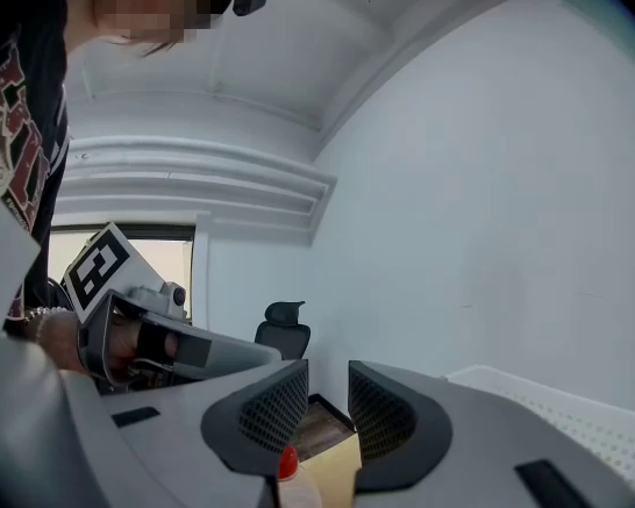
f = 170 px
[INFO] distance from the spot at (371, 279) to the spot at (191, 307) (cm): 136
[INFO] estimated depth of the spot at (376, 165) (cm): 106
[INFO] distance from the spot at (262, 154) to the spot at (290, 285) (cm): 111
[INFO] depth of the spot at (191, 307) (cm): 120
